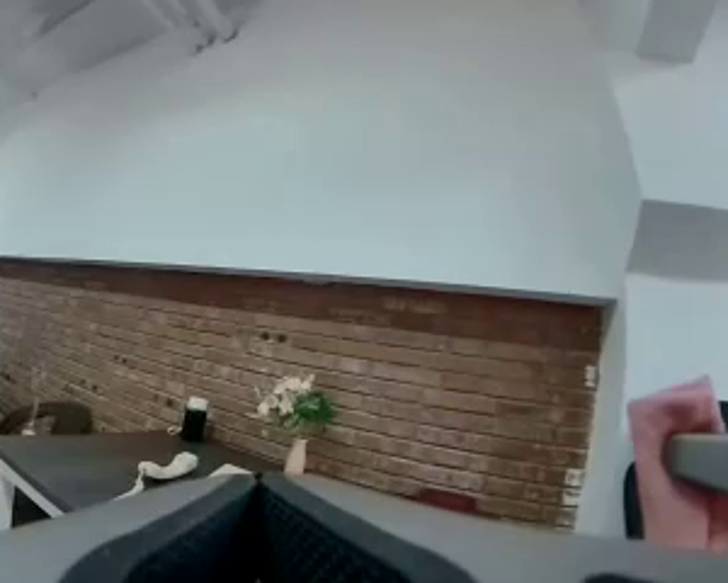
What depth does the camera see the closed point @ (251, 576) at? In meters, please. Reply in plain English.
Measured from the camera, the closed point @ (251, 576) is 0.09 metres away.
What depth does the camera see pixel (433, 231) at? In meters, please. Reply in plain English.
Measured from the camera, pixel (433, 231) is 1.17 metres away.
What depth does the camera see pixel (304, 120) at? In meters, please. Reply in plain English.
Measured from the camera, pixel (304, 120) is 1.39 metres away.
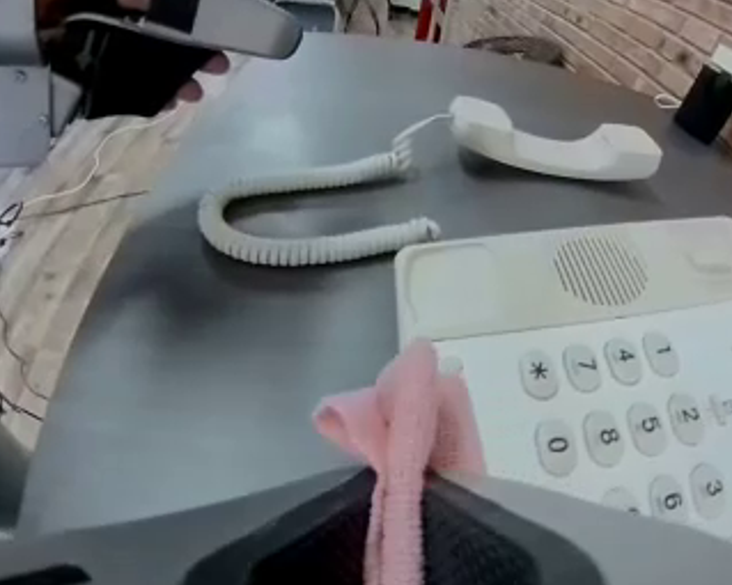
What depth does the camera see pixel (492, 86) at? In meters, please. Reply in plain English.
Measured from the camera, pixel (492, 86) is 0.38 metres away.
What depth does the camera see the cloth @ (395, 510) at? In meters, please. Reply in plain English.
Measured from the camera, the cloth @ (395, 510) is 0.09 metres away.
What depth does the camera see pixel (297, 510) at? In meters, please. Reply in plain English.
Measured from the camera, pixel (297, 510) is 0.08 metres away.
